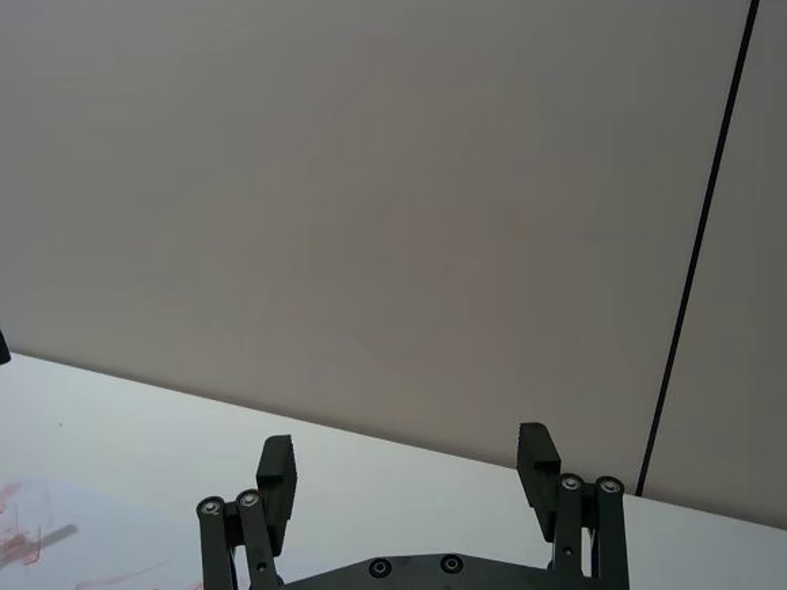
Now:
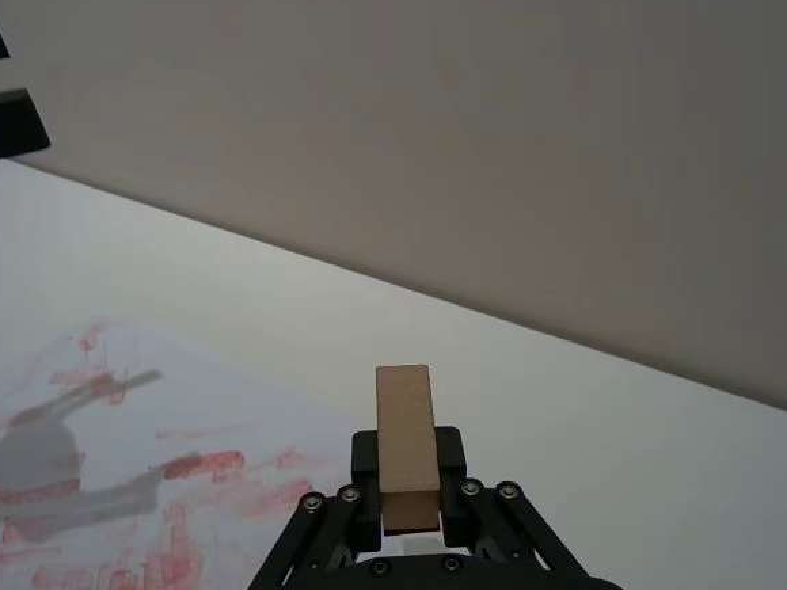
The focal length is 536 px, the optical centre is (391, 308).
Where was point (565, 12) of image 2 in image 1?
[396, 213]
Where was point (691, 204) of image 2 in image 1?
[504, 339]
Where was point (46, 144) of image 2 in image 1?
[9, 357]
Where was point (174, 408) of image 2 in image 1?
[91, 559]
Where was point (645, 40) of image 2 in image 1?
[452, 231]
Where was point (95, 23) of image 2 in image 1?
[4, 209]
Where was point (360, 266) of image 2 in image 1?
[257, 404]
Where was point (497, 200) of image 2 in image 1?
[366, 343]
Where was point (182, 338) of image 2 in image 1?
[94, 490]
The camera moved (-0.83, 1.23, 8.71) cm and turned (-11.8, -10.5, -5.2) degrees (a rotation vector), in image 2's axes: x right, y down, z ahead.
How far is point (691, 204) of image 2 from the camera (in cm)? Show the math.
In image 1: (504, 339)
Lens distortion: small
With the camera's turn undone = (504, 339) rotated by (11.8, 10.5, 5.2) degrees = (615, 242)
Disparity in x = 615 - 691 = -76 px
Pixels from centre = 615 - 391 = 224 px
Depth = (focal length · move right - pixels from centre · move ahead) / disparity = (536 · (-0.83) - 224 · 8.71) / (-76) = (-444.88 - 1951.04) / (-76) = -2395.92 / (-76) = 31.5 cm
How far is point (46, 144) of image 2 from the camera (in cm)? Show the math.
In image 1: (9, 357)
Lens distortion: small
With the camera's turn undone = (9, 357) rotated by (11.8, 10.5, 5.2) degrees = (141, 219)
Disparity in x = 141 - 46 = 95 px
Pixels from centre = 141 - 391 = -250 px
Depth = (focal length · move right - pixels from centre · move ahead) / disparity = (536 · (-0.83) - (-250) · 8.71) / 95 = (-444.88 - (-2177.5)) / 95 = 1732.62 / 95 = 18.2 cm
